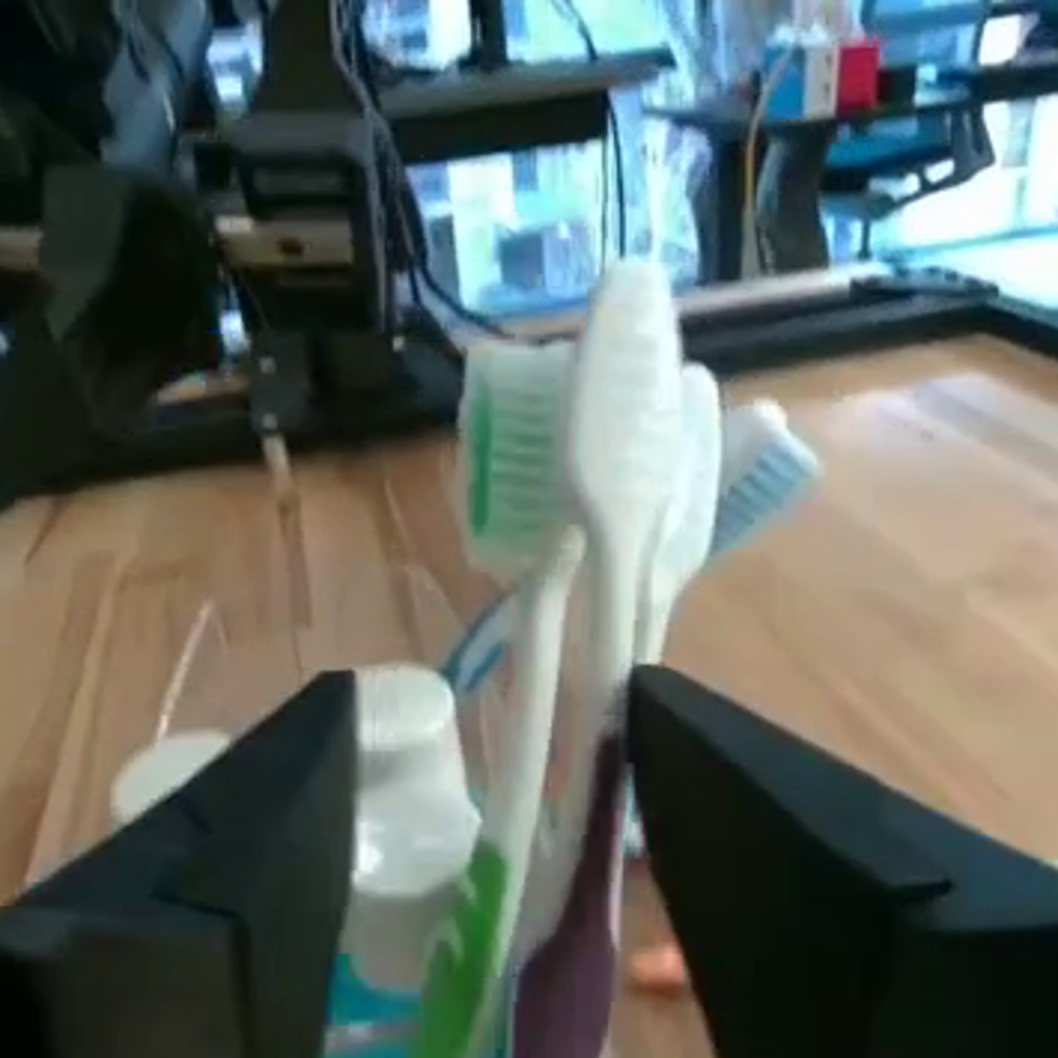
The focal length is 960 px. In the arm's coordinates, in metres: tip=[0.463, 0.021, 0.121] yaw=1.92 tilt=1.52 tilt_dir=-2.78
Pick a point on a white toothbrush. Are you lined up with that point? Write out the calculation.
White toothbrush: pixel (615, 511)
Going straight down, the gripper lands at: (510, 698)
Offset right in the image ≈ 0.014 m
Offset up in the image ≈ 0.001 m
Image right, in the arm's axes = (cos(yaw), sin(yaw)) = (cos(1.92), sin(1.92)) = (-0.342, 0.940)
Image up, in the arm's axes = (-sin(yaw), cos(yaw)) = (-0.940, -0.342)
Move = offset right · image right + offset up · image up = 0.014 · (-0.342, 0.940) + 0.001 · (-0.940, -0.342) = (-0.006, 0.013) m
New position = tip + move = (0.463, 0.021) + (-0.006, 0.013) = (0.457, 0.034) m
Length of the move = √((-0.006)² + 0.013²) = 0.014 m
Lined up (within 0.02 m)? 0.014 < 0.02, so yes
